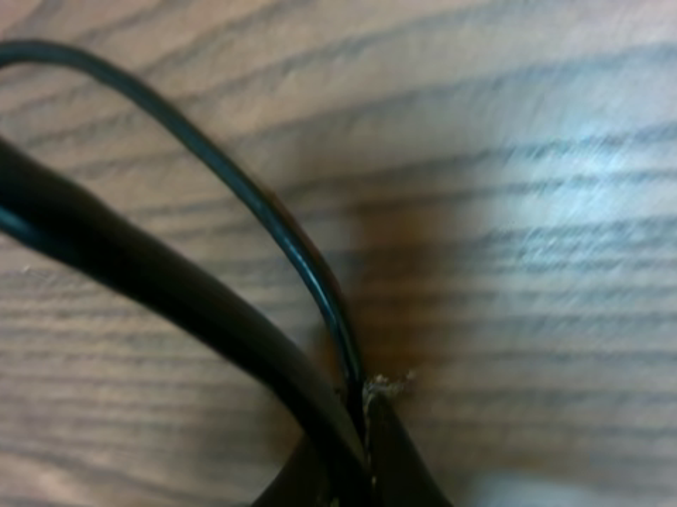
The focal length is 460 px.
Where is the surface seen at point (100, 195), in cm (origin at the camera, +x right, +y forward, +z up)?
(-5.5, 10.9, 1.4)

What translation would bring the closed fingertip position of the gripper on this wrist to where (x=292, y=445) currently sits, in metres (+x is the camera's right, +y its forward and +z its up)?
(-0.015, 0.006, -0.008)

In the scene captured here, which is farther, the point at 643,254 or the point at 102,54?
the point at 102,54

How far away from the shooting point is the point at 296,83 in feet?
0.324

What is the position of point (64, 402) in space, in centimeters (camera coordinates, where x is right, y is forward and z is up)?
(-6.6, 11.3, -3.6)

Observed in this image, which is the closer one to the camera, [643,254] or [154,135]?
[643,254]

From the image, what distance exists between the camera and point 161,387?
0.108 m

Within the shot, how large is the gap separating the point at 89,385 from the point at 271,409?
0.149 feet

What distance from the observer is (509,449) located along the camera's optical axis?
0.092 m

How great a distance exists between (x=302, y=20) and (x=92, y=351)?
0.090 m

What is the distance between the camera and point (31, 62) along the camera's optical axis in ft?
0.367

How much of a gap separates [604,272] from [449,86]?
0.159 ft

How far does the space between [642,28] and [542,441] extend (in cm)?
8.3

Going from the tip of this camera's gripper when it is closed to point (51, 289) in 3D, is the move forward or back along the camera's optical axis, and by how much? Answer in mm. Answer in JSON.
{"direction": "forward", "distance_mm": 18}

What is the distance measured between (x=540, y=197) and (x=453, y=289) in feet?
0.083

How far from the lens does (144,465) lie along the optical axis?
4.32 inches

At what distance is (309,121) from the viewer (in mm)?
98

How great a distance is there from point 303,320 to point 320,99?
0.047m

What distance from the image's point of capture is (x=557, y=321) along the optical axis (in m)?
0.089

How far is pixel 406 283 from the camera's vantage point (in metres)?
0.095

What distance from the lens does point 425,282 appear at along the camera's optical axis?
9.4 centimetres

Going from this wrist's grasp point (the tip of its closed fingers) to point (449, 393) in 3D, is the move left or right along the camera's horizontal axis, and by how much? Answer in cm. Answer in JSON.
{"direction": "right", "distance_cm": 1.8}

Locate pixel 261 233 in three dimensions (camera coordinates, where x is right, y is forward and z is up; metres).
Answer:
(-0.017, 0.101, 0.004)

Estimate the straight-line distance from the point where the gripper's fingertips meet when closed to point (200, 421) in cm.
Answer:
3.8
